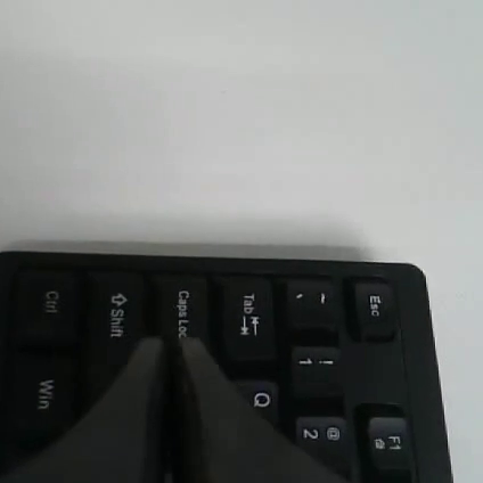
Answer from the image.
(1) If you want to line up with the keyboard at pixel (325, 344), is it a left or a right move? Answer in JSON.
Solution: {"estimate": "right"}
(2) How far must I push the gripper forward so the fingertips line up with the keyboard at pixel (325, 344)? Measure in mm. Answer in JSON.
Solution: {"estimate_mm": 41}
